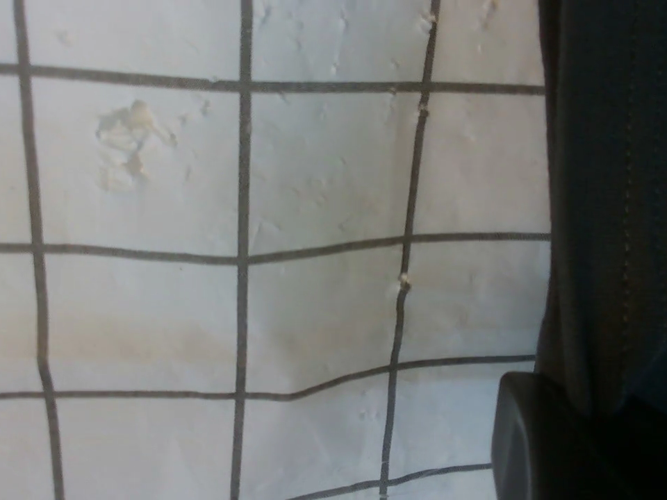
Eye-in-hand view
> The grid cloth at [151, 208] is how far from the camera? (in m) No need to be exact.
0.15 meters
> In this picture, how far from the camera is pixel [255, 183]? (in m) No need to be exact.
0.15 meters
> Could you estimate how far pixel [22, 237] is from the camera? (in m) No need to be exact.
0.15 meters
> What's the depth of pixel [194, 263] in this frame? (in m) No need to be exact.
0.16 meters
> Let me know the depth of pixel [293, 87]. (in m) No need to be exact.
0.15 meters
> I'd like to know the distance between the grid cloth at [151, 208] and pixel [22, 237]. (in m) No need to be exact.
0.03 meters
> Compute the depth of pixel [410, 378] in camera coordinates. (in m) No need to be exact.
0.19 meters
